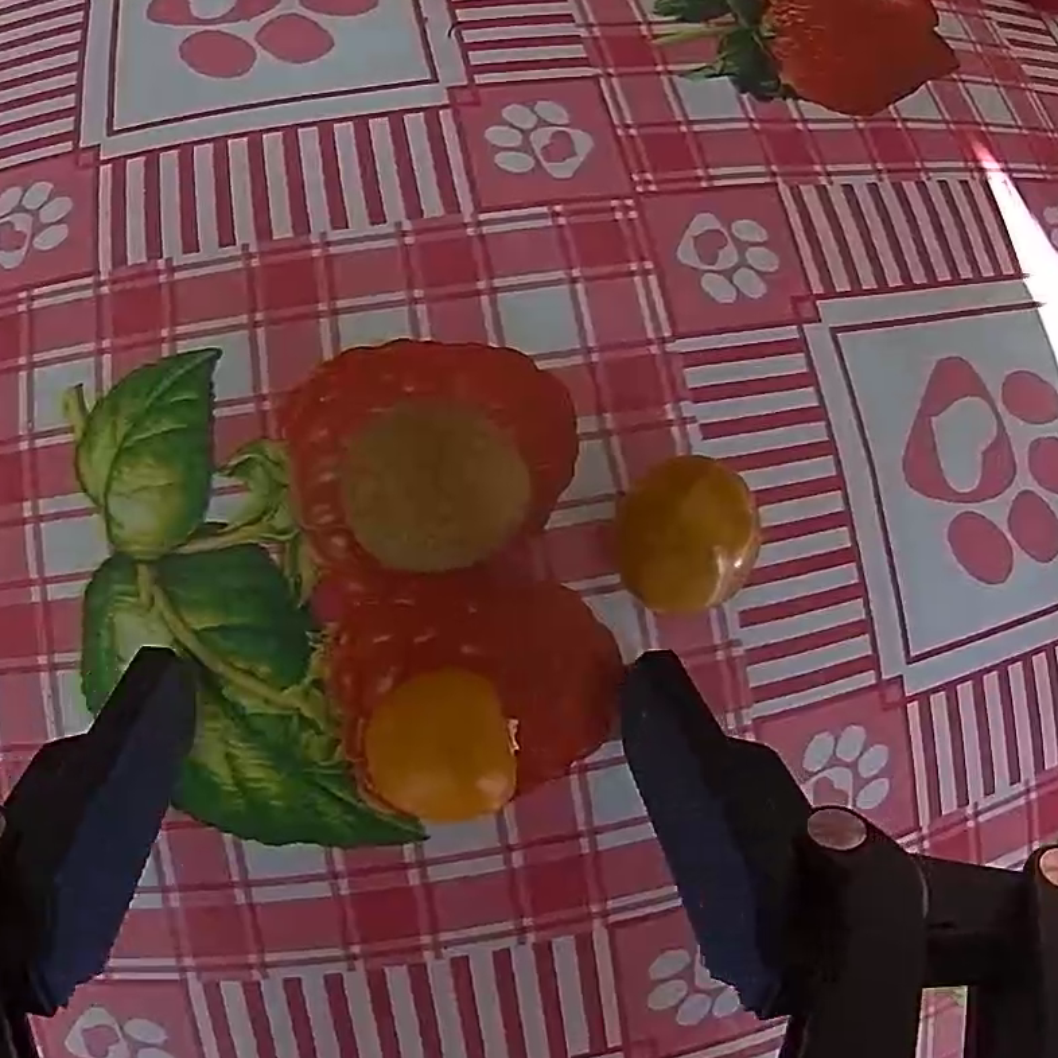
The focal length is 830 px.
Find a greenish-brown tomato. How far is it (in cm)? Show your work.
Location: (434, 486)
Edge pixels: (345, 514), (522, 455)
Size in pixels = √((522 − 345)² + (514 − 455)²) = 187 px
True size ≈ 2.6 cm
Distance = focal length × true size / size in pixels = 830 × 2.6 / 187 = 11.5 cm
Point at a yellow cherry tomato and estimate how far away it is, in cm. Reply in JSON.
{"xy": [440, 745], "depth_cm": 10.6}
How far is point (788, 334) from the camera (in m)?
0.136
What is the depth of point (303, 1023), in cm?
10.8
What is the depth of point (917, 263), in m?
0.140
